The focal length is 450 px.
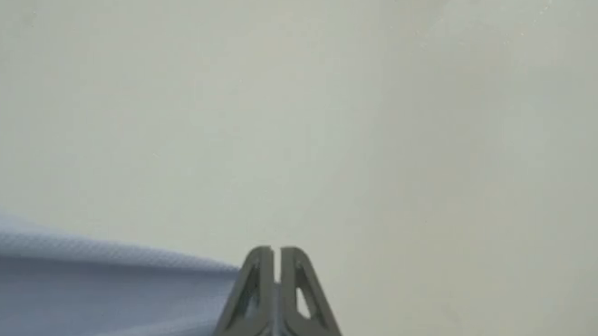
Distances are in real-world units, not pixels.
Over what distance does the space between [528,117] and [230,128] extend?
0.294 m

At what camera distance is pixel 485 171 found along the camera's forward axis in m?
0.426

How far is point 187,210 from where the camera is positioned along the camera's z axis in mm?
330

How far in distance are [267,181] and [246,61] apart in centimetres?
9.1

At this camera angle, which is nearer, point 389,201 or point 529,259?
point 389,201

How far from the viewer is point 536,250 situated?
0.445m

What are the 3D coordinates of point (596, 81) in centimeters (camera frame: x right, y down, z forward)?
(30.7, -8.9, 47.6)

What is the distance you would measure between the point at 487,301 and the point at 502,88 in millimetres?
206

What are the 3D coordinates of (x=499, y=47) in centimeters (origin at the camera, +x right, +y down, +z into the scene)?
(18.5, -11.1, 43.0)

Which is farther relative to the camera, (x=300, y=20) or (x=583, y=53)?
(x=583, y=53)

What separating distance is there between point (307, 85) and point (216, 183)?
0.335 ft

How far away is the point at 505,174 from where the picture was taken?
43.3 centimetres

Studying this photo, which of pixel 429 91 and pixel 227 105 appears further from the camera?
pixel 429 91

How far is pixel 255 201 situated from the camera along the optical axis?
34.2 cm

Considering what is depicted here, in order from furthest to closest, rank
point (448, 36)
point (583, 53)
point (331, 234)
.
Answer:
point (583, 53)
point (448, 36)
point (331, 234)

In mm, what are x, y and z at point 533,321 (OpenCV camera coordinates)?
(244, 160, 462)

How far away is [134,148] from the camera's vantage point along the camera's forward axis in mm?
318

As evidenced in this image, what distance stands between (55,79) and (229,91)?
0.120m

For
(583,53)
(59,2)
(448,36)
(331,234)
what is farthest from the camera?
(583,53)

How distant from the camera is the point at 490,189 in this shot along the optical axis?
0.423 meters

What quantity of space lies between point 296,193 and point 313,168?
0.076 ft

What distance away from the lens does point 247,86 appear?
33.7 centimetres

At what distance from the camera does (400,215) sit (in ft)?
1.263
